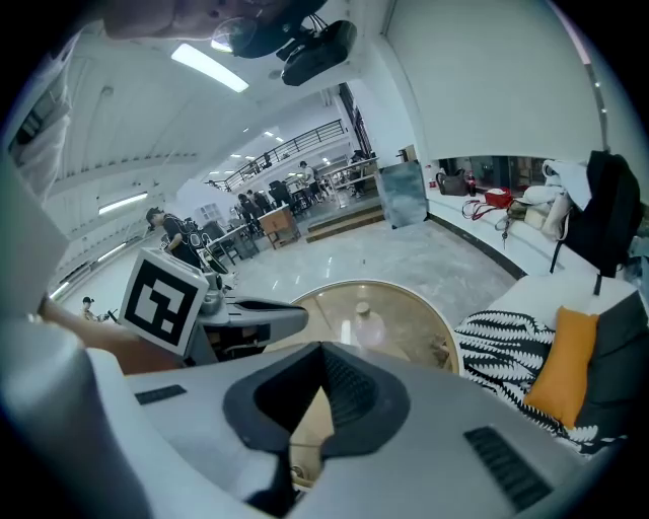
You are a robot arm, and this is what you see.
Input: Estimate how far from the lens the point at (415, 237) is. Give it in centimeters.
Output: Maybe 153 cm.
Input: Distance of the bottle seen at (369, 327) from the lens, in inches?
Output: 13 in.
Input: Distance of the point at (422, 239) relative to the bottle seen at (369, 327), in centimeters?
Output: That's roughly 152 cm.
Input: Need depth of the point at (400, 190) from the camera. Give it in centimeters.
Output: The point at (400, 190) sits about 167 cm away.
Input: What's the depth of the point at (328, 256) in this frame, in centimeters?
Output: 193 cm or so.
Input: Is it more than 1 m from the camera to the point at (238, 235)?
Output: Yes
